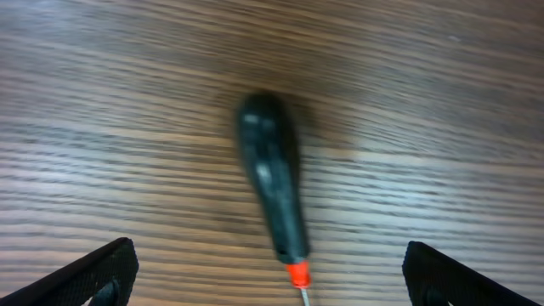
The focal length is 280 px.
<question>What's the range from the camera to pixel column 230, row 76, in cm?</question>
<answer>It's about 10.2 cm away.</answer>
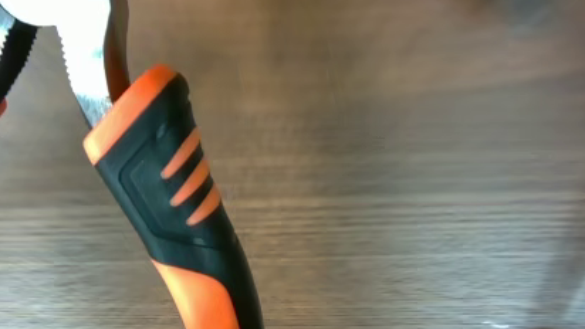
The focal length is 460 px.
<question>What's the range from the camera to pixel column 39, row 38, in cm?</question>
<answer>It's about 10.7 cm away.</answer>
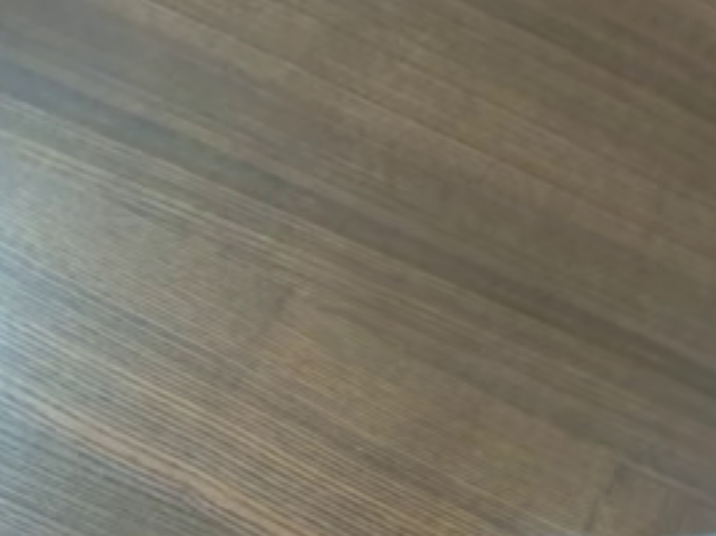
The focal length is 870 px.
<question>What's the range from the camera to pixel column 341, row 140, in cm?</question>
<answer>It's about 40.4 cm away.</answer>
